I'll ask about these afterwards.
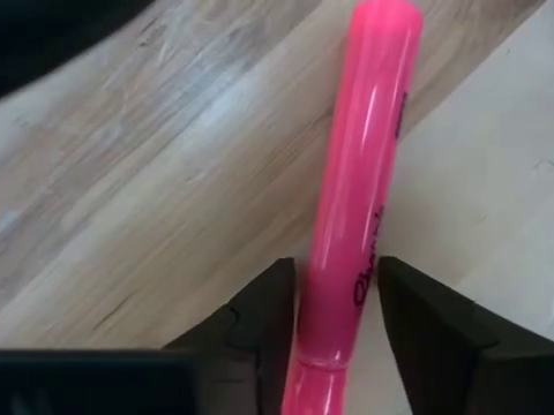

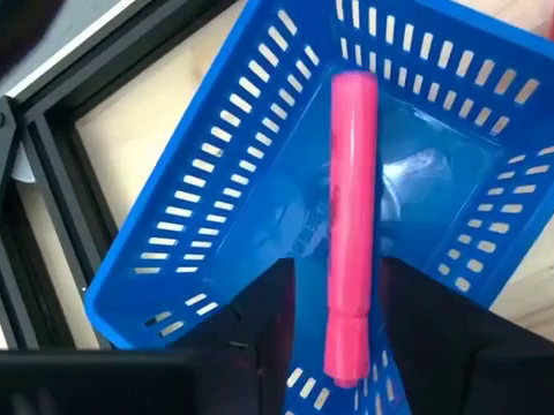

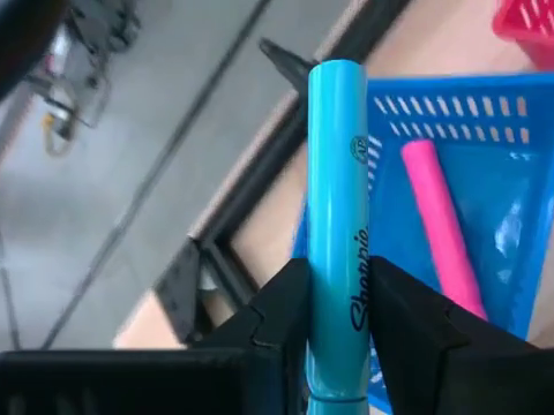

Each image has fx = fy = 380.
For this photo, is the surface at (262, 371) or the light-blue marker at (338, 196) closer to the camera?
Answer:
the surface at (262, 371)
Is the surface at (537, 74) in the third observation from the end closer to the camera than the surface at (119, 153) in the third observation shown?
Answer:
yes
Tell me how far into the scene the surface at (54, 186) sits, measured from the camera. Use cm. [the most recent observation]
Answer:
approximately 282.3 cm
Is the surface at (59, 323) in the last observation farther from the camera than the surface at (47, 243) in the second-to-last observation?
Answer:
yes
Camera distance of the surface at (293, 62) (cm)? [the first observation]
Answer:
approximately 10.3 cm
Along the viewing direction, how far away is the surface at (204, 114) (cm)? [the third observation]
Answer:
approximately 185.0 cm
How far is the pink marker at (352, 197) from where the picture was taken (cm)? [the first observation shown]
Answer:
approximately 9.2 cm
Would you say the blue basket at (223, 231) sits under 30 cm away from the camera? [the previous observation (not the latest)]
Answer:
yes
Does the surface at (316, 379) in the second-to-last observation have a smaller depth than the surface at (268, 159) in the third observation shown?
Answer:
yes
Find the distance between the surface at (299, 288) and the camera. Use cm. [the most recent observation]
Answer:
approximately 8.4 cm
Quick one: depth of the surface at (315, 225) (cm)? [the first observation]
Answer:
approximately 9.8 cm
